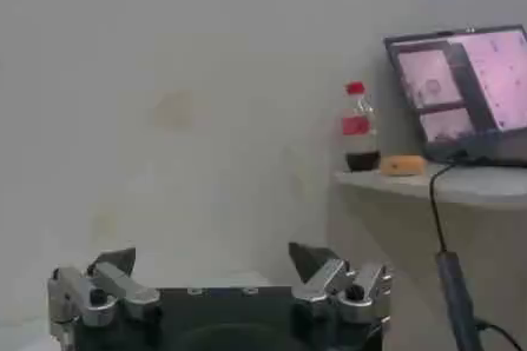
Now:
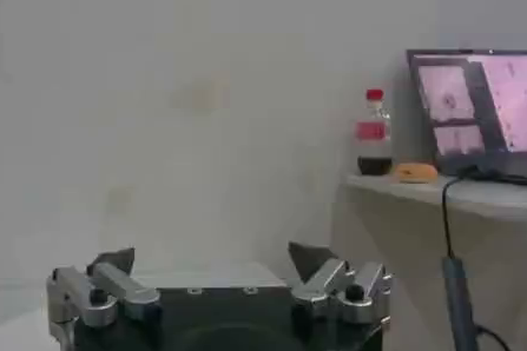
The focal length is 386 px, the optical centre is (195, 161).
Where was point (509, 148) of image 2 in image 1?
[500, 128]
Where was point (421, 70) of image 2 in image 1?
[401, 57]
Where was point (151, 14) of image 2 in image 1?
[118, 31]
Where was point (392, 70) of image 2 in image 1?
[371, 60]
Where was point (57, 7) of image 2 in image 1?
[21, 35]
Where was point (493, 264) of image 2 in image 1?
[497, 247]
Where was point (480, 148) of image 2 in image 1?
[470, 131]
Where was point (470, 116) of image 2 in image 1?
[456, 98]
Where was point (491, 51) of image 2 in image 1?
[470, 30]
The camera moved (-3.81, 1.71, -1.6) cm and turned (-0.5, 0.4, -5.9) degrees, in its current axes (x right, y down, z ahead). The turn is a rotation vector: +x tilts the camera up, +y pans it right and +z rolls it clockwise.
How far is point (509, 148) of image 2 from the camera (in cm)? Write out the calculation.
In image 1: (500, 128)
Lens distortion: too large to triangulate
Estimated depth ≈ 79.3 cm
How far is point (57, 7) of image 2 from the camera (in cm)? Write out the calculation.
In image 1: (21, 35)
Lens distortion: small
Without the rotation = (21, 35) rotated by (0.5, -0.4, 5.9) degrees = (31, 13)
Parallax in x = 31 − 57 = -26 px
Pixels from centre = 31 − 195 = -164 px
Depth = (focal length × move right − pixels from centre × move ahead) / parallax = (386 × (-3.81) − (-164) × (-1.6)) / (-26) = (-1470.66 − 262.4) / (-26) = -1733.06 / (-26) = 66.7 cm
